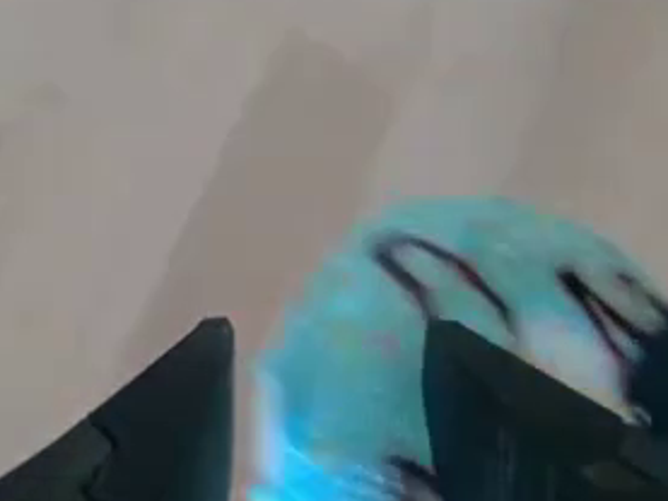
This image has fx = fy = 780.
Judging by eye, the spot at (522, 131) is 293 mm from the camera.
Judging by eye, the spot at (42, 398) is 210 mm from the camera.
Judging by eye, the spot at (355, 133) is 269 mm from the camera.
Judging by eye, the spot at (577, 102) is 306 mm from the camera.
Judging by eye, the spot at (203, 186) is 245 mm from the camera.
Judging by eye, the spot at (218, 217) is 243 mm from the camera.
In this image, the depth of the spot at (112, 451) is roughly 67 mm.
The distance of the spot at (522, 131) from the spot at (203, 186) is about 122 mm.
